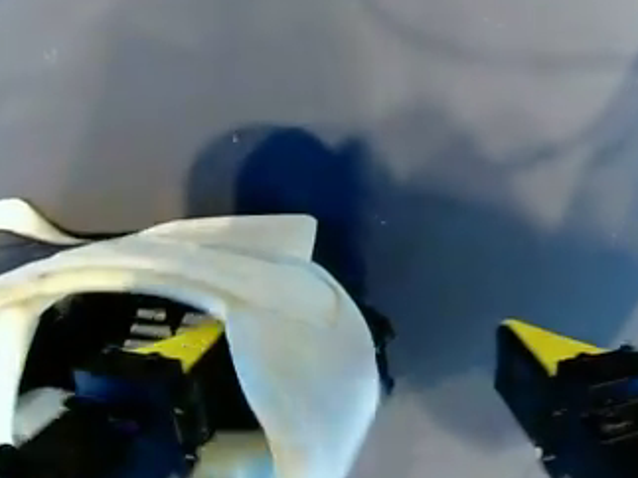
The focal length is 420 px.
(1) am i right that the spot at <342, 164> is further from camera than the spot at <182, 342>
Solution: Yes
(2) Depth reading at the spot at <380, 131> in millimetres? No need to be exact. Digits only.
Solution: 182
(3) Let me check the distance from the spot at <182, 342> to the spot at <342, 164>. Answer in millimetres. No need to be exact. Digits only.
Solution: 115
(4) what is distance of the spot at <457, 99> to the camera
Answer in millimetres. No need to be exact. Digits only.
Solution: 181
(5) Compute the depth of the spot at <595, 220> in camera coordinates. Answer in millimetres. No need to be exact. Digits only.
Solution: 188
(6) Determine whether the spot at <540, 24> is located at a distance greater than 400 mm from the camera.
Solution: No
